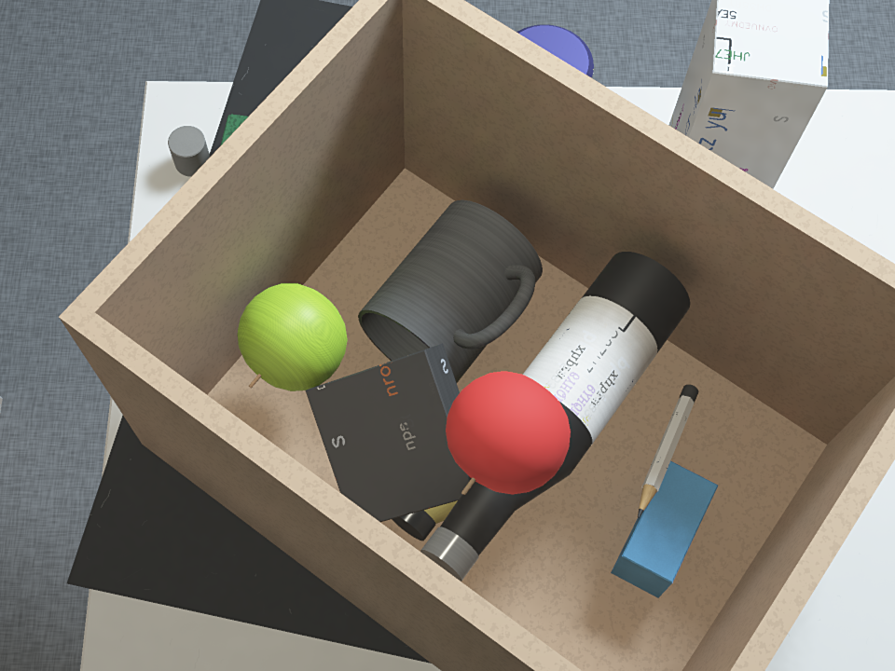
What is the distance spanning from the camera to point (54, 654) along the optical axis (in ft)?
5.11

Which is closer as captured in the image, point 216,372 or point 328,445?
point 328,445

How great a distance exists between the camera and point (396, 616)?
0.74 meters

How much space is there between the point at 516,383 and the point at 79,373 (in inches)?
46.48

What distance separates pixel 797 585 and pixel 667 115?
1.552ft

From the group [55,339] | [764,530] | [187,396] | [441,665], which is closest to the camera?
[187,396]

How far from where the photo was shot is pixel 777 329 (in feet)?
2.60

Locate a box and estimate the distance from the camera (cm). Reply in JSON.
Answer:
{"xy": [665, 531], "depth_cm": 79.5}

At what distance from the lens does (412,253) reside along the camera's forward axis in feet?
2.80

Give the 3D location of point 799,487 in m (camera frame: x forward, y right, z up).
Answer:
(0.861, 0.245, -0.106)

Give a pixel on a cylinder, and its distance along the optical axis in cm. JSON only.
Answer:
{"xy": [188, 149], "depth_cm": 92.4}

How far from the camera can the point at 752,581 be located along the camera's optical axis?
2.479 ft

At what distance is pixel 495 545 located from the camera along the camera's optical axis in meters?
0.84

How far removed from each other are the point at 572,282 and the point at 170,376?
36.4 cm

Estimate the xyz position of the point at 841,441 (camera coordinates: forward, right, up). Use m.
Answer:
(0.799, 0.254, -0.068)

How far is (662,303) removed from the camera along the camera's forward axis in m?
0.77

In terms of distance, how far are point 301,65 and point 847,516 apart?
1.298 feet

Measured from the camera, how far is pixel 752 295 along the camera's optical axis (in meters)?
0.78

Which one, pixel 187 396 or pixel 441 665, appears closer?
pixel 187 396
